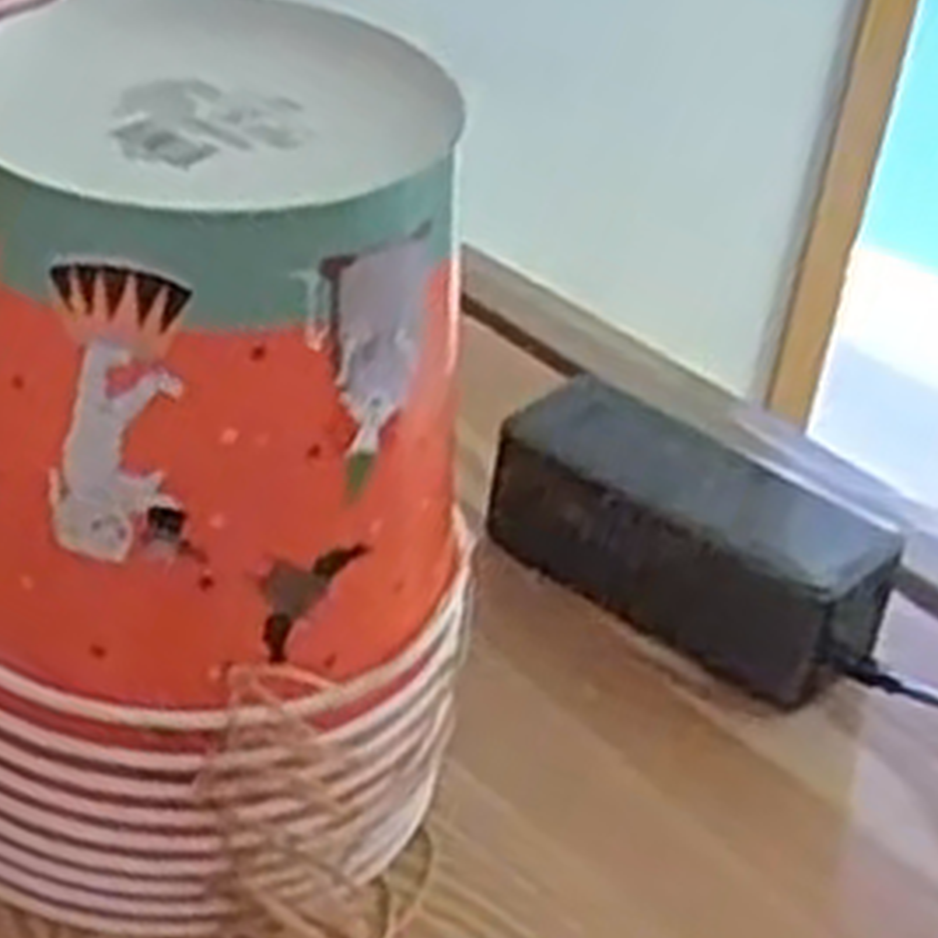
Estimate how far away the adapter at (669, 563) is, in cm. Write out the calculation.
Edges: (496, 442), (875, 643)
Real size ≈ 14.0 cm
Size in the image = √((875 - 496)² + (643 - 442)²) = 429 px
Focal length ≈ 1990 px
Depth = focal length × real size / size in the image = 1990 × 14.0 / 429 = 64.9 cm
